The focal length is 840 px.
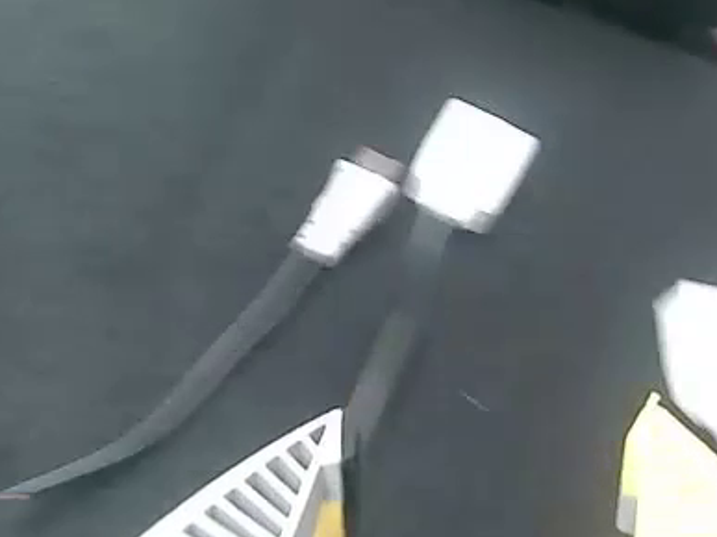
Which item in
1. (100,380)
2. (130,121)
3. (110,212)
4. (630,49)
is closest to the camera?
(100,380)

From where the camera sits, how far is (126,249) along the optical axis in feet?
0.963

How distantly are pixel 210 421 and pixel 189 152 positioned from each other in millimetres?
112

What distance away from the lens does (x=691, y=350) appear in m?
0.314

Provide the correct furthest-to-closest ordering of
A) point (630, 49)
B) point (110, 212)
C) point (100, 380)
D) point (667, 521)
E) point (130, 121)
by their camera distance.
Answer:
point (630, 49) → point (130, 121) → point (110, 212) → point (100, 380) → point (667, 521)

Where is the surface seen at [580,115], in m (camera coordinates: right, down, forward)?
(0.105, -0.072, 0.396)

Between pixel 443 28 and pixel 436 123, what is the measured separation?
0.066m

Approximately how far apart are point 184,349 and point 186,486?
0.046 meters

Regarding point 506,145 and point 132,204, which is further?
point 506,145

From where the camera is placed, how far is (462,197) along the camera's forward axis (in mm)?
335

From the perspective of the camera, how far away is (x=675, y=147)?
40.1cm

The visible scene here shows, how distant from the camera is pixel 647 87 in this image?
422mm

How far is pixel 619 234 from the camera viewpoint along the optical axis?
357 mm

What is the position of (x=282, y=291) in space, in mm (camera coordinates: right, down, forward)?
(-27, 8, 299)

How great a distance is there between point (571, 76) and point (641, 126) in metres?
0.042

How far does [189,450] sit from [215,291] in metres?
0.059

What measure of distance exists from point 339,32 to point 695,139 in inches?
7.09

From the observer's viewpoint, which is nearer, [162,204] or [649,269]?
[162,204]

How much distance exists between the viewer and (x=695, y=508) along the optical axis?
9.9 cm

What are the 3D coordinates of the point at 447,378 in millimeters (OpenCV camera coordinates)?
(31, 39, 294)

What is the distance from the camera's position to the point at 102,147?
317mm

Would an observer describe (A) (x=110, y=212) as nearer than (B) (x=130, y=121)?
Yes

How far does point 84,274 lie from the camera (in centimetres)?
28.4
